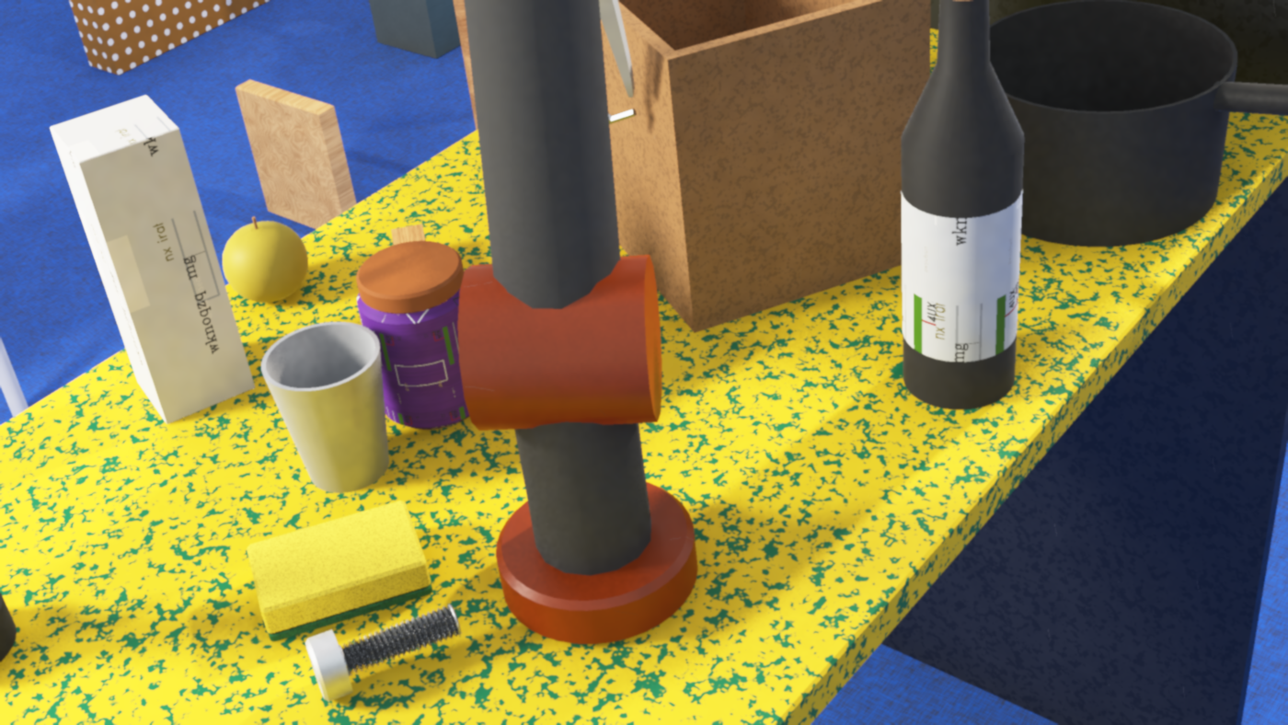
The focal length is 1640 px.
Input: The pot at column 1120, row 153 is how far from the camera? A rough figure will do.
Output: 120 cm
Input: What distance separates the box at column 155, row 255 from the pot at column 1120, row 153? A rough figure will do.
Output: 69 cm
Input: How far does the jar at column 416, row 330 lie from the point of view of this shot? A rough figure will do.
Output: 109 cm
